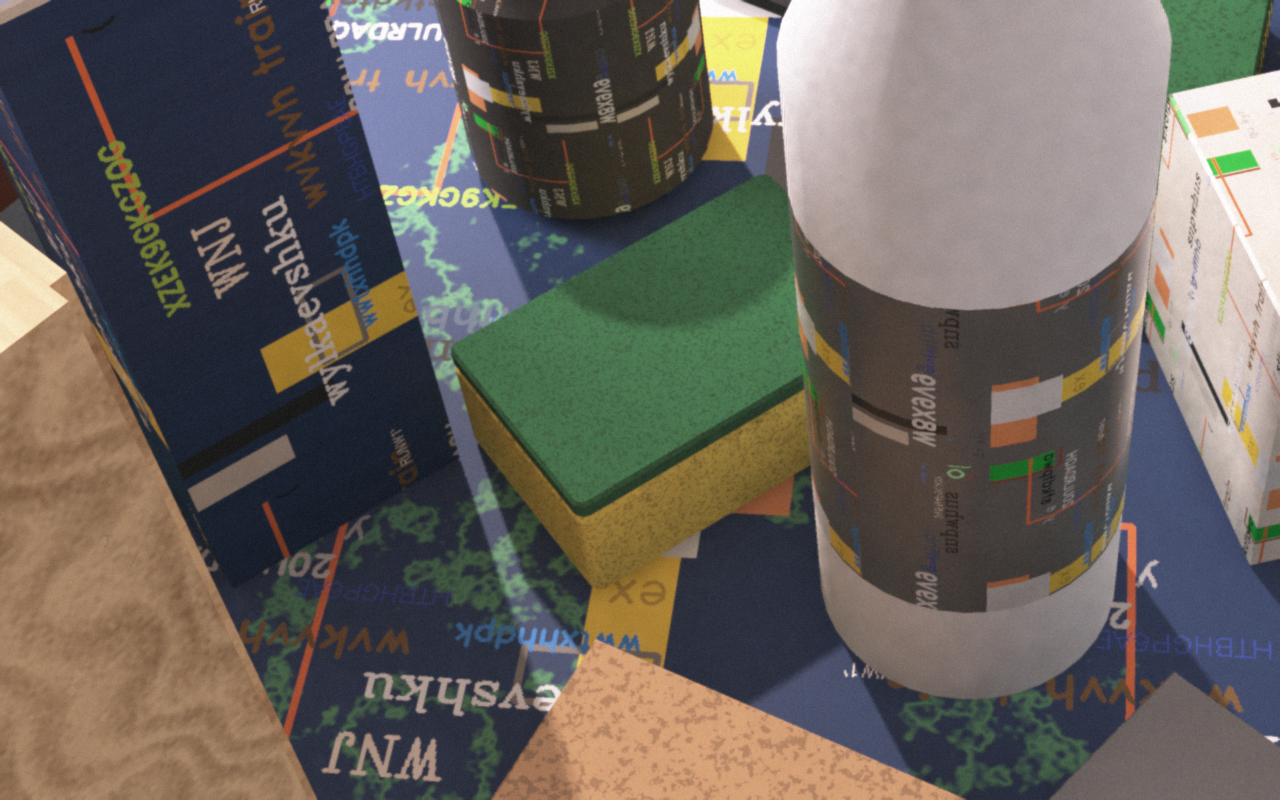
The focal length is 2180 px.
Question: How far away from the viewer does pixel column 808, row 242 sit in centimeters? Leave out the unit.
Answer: 44.7

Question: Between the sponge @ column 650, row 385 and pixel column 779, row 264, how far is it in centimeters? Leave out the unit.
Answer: 5.2

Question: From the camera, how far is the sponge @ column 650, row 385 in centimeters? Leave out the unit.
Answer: 56.9

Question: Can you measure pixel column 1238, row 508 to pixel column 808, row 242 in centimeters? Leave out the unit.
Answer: 17.5

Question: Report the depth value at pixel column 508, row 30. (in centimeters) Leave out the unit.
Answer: 60.0

